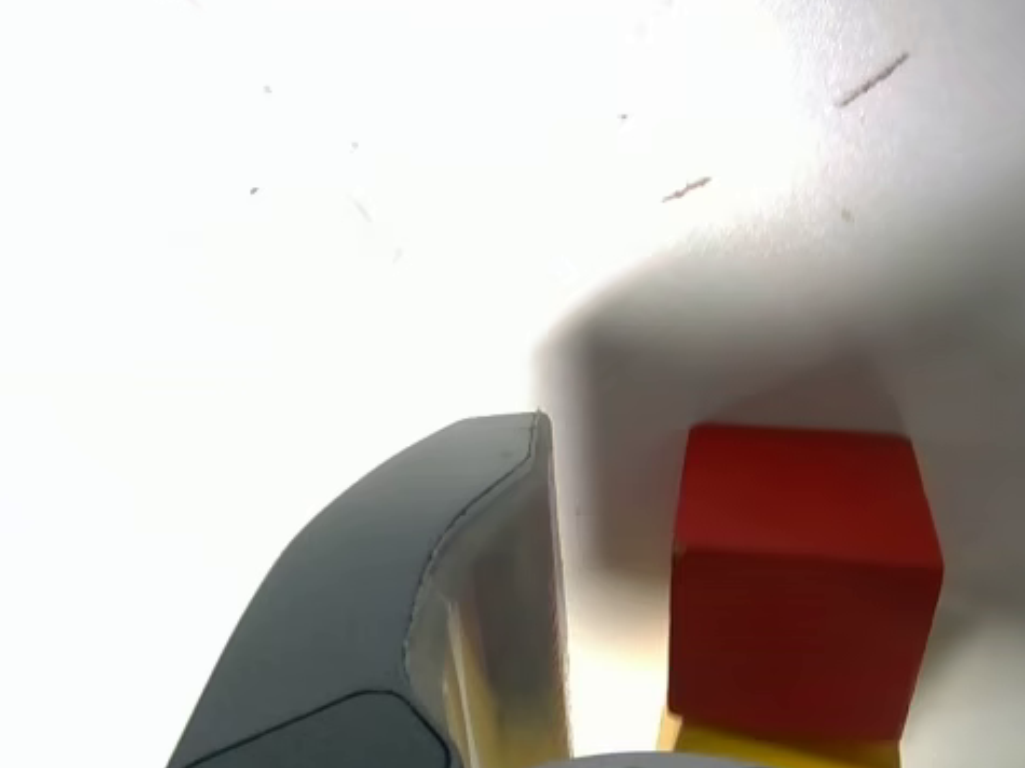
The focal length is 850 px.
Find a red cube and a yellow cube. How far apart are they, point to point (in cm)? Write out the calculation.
Red cube: at (805, 574), depth ≈ 13.0 cm
Yellow cube: at (788, 753), depth ≈ 14.9 cm
Gap in the image plane ≈ 3.4 cm
Depth gap = 14.9 - 13.0 = 1.9 cm
Straight-line distance = sqrt(gap in the image plane^2 + depth gap^2) = sqrt(3.4^2 + 1.9^2) = 3.9 cm
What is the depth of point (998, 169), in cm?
12.7
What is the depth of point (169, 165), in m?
0.156
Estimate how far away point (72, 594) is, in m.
0.236
